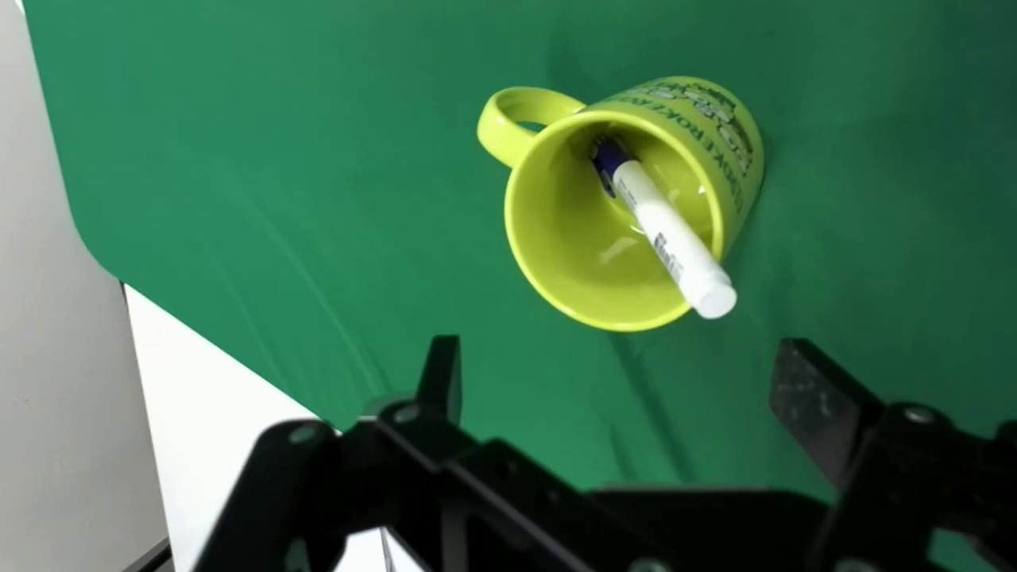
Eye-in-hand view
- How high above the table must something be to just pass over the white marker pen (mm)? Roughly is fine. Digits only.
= 119
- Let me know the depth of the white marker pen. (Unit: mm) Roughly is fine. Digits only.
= 183
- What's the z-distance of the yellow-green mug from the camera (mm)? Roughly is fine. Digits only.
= 271
